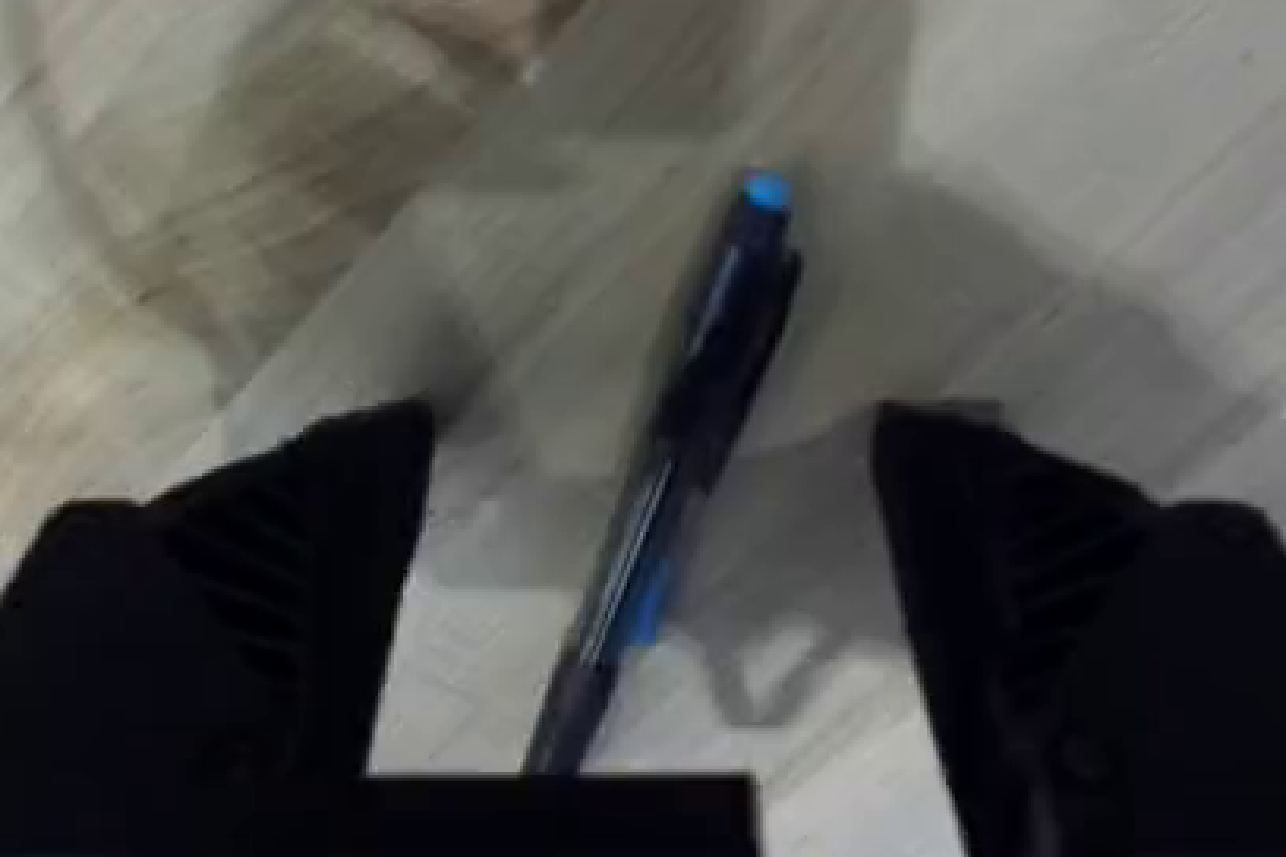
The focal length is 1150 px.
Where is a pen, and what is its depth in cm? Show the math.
Pixel: (688, 445)
Opposite edges: (632, 464), (712, 494)
Span in the image = √((712 - 632)² + (494 - 464)²) = 85 px
Real span ≈ 1.5 cm
Distance = focal length × real span / span in the image = 1150 × 1.5 / 85 = 20.3 cm
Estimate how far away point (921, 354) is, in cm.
19.9
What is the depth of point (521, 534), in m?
0.213
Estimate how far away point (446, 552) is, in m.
0.215
